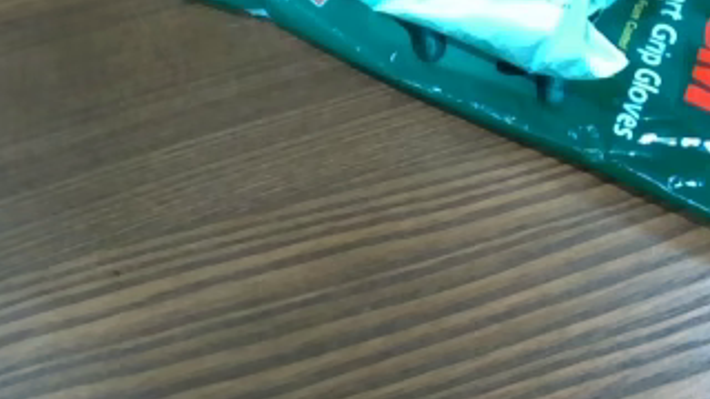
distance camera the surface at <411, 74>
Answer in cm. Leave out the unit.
27.8
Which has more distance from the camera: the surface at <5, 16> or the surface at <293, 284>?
surface at <5, 16>
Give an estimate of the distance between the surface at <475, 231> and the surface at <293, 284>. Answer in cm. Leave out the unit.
6.7
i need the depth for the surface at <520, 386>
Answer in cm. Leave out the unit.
23.2
